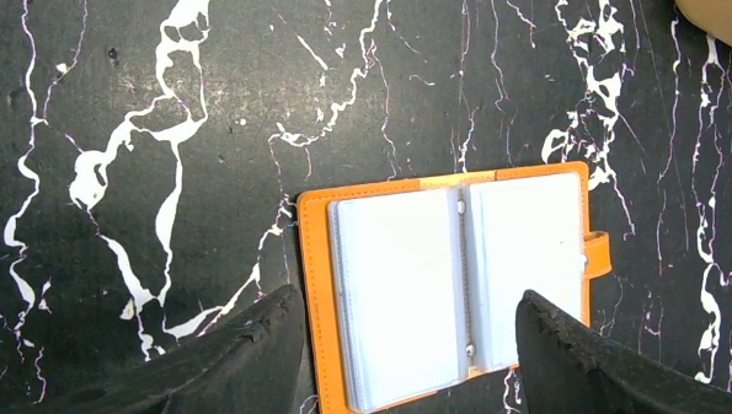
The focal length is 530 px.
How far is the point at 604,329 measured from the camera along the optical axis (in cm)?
30.4

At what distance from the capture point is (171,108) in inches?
8.11

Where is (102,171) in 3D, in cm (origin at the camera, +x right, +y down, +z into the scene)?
(-9.3, -1.2, 19.8)

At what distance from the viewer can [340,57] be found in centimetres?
23.1

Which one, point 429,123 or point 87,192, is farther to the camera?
point 429,123

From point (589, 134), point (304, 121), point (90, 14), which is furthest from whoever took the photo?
point (589, 134)

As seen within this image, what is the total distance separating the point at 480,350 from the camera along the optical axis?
0.838 ft

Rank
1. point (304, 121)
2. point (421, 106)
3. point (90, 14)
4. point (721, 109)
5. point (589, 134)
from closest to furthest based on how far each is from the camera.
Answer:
point (90, 14), point (304, 121), point (421, 106), point (589, 134), point (721, 109)

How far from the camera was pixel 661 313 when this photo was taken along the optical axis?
32.5 cm

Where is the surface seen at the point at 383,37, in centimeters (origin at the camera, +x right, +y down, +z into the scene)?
(0.8, -7.4, 23.8)

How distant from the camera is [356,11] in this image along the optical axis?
0.23 metres

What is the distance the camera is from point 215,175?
0.21 m

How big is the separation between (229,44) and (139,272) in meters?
0.09

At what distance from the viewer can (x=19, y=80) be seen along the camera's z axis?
188 millimetres

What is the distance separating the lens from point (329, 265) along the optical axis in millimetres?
229

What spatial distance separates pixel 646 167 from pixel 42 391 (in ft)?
1.05

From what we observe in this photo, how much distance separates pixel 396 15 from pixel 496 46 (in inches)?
2.18

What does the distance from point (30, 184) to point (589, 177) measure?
26.1cm

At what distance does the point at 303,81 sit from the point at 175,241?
0.08 metres

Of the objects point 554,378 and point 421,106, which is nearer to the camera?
point 554,378

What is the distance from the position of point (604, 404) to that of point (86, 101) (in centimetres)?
19.1

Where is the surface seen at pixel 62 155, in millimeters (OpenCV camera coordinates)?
(-104, -17, 193)

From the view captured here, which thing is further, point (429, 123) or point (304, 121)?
point (429, 123)
